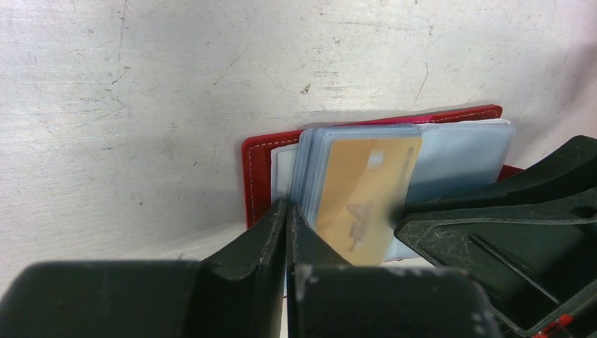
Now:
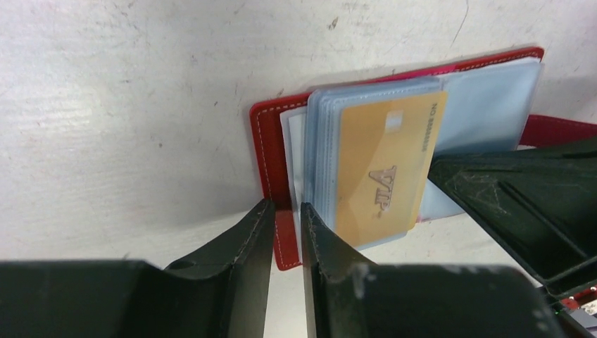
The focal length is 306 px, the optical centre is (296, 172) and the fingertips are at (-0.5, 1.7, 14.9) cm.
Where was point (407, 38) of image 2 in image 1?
[375, 98]
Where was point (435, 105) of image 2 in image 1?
[412, 149]
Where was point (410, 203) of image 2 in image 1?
[380, 240]
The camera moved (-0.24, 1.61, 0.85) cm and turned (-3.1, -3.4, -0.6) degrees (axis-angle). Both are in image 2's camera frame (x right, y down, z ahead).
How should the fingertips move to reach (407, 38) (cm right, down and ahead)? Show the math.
In image 1: (375, 98)
Lens distortion: small
Corrected for the turn = (375, 98) rotated by (3.1, 3.4, 0.6) degrees = (397, 80)
Disparity in y = 80 - 38 = 42 px
Pixels from centre = 80 - 172 = -92 px
Depth = (focal length * move down - pixels from centre * move ahead) / disparity = (306 * 1.61 - (-92) * 0.85) / 42 = (492.66 - (-78.2)) / 42 = 570.86 / 42 = 13.6 cm
Right of the camera = (x - centre x) * depth / focal length = (407 - 296) * 13.6 / 306 = 4.9 cm
Down from the camera = (y - centre y) * depth / focal length = (38 - 172) * 13.6 / 306 = -6.0 cm
Offset = (right, down, depth) - fingertips = (4.9, -6.0, 13.6) - (-0.5, 1.7, 14.9) = (5.4, -7.7, -1.3) cm
Would closing now pinch that exact spot? no
